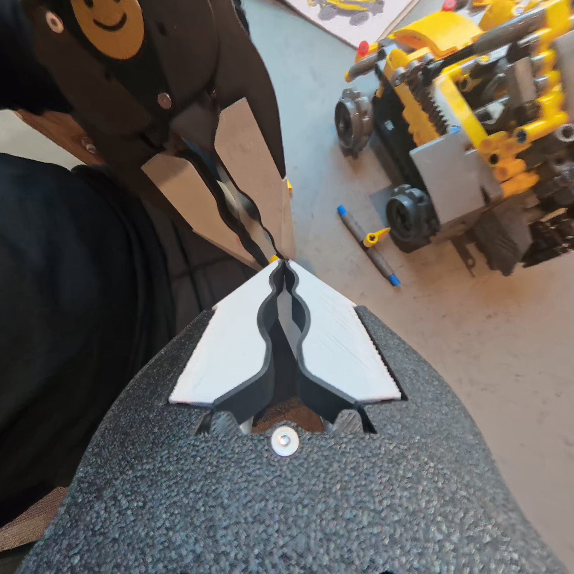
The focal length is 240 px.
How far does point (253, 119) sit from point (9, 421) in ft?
0.878

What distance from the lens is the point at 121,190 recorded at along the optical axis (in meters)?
0.294

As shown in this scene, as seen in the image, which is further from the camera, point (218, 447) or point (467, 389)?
point (467, 389)

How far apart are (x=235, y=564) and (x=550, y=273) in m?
0.232

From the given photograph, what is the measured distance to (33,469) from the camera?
0.219m

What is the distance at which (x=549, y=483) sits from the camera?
148mm

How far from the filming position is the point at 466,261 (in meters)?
0.171

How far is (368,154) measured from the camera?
19.1cm

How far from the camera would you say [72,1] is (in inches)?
3.57

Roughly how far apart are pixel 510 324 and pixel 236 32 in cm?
22.5

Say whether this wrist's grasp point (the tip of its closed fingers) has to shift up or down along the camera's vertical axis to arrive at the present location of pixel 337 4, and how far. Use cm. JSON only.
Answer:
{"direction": "up", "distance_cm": 23.4}

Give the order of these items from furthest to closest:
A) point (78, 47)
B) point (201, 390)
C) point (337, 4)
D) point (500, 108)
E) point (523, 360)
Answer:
1. point (337, 4)
2. point (523, 360)
3. point (500, 108)
4. point (78, 47)
5. point (201, 390)

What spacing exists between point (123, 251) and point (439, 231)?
0.276m

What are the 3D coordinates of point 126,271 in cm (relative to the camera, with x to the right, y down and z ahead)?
(-16.2, -1.5, 24.2)

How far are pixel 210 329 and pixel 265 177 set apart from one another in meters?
0.090

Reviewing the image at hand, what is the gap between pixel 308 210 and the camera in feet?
0.624

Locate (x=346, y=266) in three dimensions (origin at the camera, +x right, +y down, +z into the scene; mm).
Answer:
(44, -16, 181)

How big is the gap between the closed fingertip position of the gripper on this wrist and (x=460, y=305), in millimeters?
125

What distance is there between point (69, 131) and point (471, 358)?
120.0cm

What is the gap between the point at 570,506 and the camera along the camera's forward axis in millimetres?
145

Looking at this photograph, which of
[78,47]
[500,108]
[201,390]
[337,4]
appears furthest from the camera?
[337,4]

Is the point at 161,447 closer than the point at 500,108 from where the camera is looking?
Yes

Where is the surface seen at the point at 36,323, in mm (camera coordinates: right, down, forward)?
(-190, 28, 183)

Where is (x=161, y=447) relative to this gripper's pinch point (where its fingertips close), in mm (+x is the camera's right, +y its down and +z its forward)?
(-28, 50, -99)

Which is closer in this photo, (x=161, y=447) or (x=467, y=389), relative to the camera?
(x=161, y=447)

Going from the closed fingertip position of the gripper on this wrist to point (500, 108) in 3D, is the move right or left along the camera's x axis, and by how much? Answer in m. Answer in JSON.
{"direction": "right", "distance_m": 0.121}

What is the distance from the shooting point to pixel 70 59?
0.100 m
